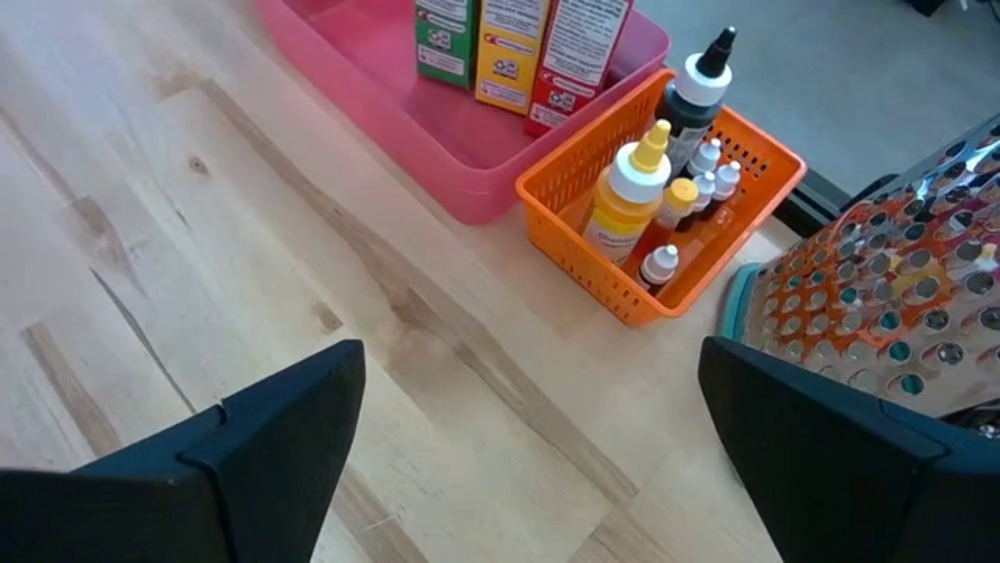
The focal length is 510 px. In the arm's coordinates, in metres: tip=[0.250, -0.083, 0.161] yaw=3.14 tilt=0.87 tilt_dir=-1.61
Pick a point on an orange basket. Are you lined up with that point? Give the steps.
Orange basket: pixel (582, 257)
Where the gripper would land, going straight down: (503, 480)
Gap right in the image ≈ 0.042 m
Gap up in the image ≈ 0.113 m
Image right, in the arm's axes = (cos(yaw), sin(yaw)) = (cos(3.14), sin(3.14)) = (-1.000, 0.002)
Image up, in the arm's axes = (-sin(yaw), cos(yaw)) = (-0.002, -1.000)
Move = gap right × image right + gap up × image up = 0.042 × (-1.000, 0.002) + 0.113 × (-0.002, -1.000) = (-0.042, -0.113) m
Goal = tip + move = (0.250, -0.083) + (-0.042, -0.113) = (0.208, -0.196) m
Length of the move = √((-0.042)² + (-0.113)²) = 0.121 m
Lined up (within 0.02 m)? 0.121 ≥ 0.02, so no
